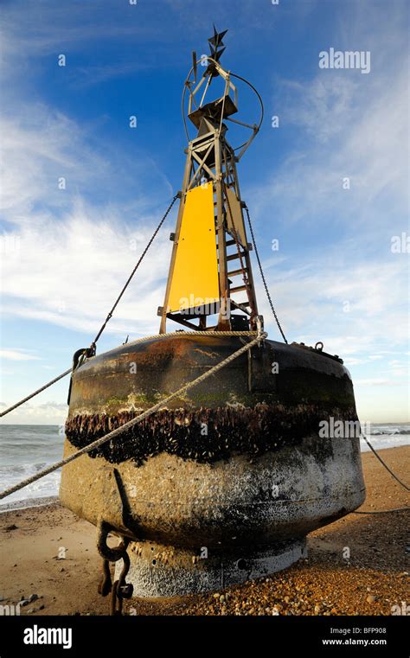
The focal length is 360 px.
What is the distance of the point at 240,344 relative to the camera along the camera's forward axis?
133 inches

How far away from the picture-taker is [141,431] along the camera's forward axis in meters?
3.16

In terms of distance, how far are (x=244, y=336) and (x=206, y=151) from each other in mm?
4148

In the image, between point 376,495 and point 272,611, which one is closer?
point 272,611

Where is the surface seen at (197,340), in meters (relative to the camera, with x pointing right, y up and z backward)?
(-0.07, -0.11, -3.43)

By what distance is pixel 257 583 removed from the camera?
334cm

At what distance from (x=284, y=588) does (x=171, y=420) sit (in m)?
1.88

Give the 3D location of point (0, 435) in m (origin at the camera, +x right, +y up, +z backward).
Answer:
(-22.66, -11.79, -39.41)

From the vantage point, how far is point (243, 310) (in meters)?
5.51

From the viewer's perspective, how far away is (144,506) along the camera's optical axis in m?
3.06

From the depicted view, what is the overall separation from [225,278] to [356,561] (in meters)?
3.79

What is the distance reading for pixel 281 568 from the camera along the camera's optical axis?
357cm

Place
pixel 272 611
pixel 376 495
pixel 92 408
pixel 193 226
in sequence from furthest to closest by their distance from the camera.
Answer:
1. pixel 376 495
2. pixel 193 226
3. pixel 92 408
4. pixel 272 611

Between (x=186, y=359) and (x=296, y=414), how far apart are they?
3.71 ft

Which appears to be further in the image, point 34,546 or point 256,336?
point 34,546

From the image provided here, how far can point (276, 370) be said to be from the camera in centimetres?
328

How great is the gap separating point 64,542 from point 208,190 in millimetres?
6503

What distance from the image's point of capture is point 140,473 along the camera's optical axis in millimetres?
3131

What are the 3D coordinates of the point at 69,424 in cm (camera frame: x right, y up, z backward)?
(-147, -104, -387)

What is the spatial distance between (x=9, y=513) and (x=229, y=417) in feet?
28.5

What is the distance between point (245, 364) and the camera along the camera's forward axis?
10.6 ft

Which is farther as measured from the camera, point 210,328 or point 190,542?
point 210,328

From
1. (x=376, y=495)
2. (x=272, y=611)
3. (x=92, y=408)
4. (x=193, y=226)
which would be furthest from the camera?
(x=376, y=495)
